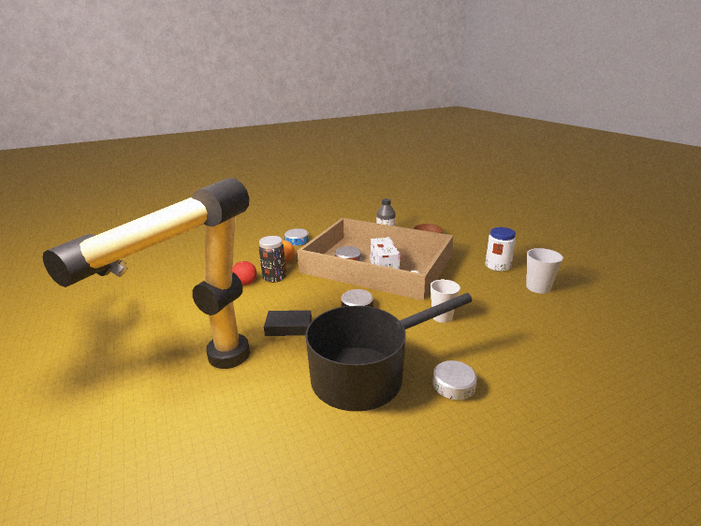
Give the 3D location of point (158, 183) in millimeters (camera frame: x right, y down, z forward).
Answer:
(-1001, -413, 2264)

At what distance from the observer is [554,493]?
689 millimetres

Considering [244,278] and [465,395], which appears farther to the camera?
[244,278]

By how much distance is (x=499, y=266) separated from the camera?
1326mm

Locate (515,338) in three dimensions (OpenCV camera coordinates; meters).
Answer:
(0.389, 0.178, 1.042)

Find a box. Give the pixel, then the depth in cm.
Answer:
[385,253], 128.2 cm

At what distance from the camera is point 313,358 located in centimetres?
84.0

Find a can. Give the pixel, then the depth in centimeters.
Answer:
[357,298], 114.9 centimeters

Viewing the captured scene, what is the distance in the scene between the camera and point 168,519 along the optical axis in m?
0.657

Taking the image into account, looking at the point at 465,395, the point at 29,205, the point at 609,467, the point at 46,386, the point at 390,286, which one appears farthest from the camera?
the point at 29,205

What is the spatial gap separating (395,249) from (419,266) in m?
0.120

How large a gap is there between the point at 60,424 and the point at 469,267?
43.64 inches

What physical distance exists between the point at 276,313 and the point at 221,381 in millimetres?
234

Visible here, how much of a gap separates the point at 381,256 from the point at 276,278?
316 millimetres

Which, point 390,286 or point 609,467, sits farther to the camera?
point 390,286

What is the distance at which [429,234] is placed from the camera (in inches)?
56.25

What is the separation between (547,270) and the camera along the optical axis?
1.179 metres

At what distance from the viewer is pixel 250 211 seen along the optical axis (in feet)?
6.086

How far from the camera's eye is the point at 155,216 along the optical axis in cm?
77.2
